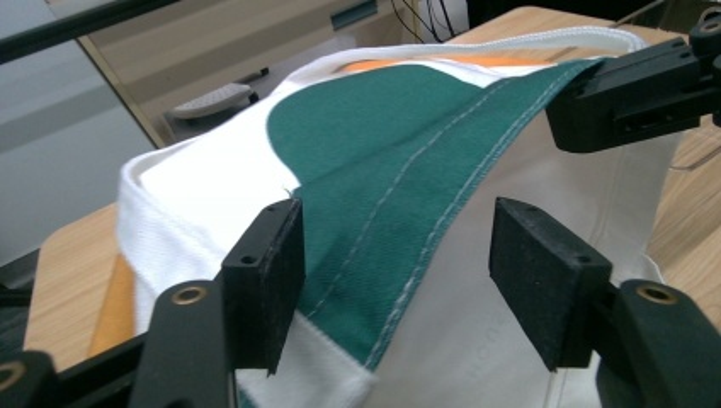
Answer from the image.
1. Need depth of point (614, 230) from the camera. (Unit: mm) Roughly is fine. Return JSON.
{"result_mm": 237}
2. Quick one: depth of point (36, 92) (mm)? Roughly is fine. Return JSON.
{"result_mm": 1094}
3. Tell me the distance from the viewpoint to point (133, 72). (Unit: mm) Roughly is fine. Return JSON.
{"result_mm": 1220}
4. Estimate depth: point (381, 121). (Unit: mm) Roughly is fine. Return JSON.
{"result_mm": 170}
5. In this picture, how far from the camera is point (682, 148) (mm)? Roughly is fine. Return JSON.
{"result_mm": 336}
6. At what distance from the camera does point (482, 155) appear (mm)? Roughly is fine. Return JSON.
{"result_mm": 98}
